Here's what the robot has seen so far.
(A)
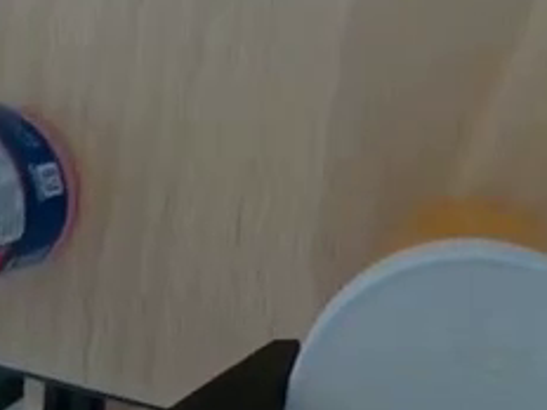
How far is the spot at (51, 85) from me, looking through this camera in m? 0.180
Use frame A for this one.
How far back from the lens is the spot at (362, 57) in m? 0.157
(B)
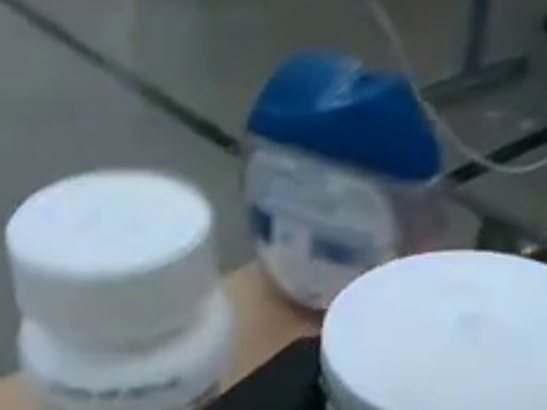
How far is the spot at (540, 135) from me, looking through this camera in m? 2.547
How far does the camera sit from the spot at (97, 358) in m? 0.176
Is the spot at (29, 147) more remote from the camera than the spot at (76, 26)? no
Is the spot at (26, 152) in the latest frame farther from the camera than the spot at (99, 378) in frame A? yes
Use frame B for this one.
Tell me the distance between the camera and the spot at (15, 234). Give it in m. 0.171
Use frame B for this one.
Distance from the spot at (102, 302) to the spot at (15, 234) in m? 0.024
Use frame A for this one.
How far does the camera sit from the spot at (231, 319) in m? 0.177
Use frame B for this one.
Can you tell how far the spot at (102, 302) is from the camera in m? 0.166
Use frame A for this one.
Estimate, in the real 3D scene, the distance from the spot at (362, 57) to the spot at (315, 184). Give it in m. 0.029
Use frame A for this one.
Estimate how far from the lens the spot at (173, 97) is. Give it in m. 0.172
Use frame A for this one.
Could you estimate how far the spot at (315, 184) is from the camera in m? 0.165
